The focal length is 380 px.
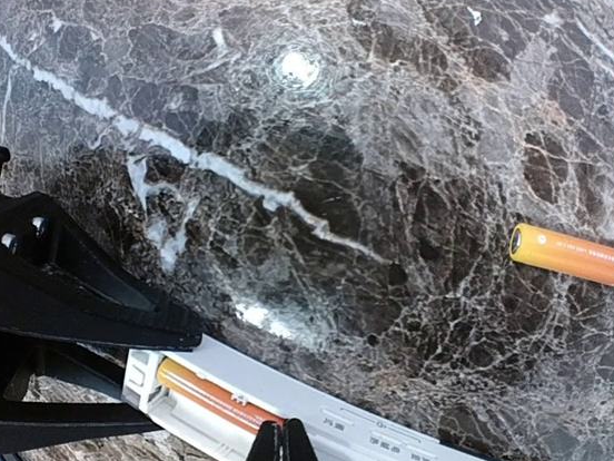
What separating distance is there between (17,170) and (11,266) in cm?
10.6

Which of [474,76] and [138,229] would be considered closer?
[474,76]

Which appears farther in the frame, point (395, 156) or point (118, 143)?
point (118, 143)

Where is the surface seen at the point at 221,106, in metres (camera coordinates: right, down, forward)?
(-0.027, -0.040, 0.115)

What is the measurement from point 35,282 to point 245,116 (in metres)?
0.08

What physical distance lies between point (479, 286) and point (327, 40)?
0.276 ft

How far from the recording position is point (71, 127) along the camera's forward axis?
5.22 inches

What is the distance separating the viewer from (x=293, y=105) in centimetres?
11.0

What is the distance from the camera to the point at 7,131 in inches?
5.74

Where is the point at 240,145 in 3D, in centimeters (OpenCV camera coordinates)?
(-2.0, -2.6, 11.5)

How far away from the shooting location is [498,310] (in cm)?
9.9

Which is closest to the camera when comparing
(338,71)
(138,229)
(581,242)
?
(581,242)

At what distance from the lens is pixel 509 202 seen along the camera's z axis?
9.6 centimetres

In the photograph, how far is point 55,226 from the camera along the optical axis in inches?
4.29

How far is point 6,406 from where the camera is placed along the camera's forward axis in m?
0.08

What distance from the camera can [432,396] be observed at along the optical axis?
105 millimetres

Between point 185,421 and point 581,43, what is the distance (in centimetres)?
17.0

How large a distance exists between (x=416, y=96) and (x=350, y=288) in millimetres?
58

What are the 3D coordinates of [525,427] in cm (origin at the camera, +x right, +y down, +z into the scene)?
(7.1, 6.2, 9.7)

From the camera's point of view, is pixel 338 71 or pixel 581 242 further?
pixel 338 71

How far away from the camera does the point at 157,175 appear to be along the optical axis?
0.403ft

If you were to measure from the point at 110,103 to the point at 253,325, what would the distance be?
0.10 meters

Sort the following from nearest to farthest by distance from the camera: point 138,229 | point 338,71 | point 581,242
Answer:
point 581,242, point 338,71, point 138,229
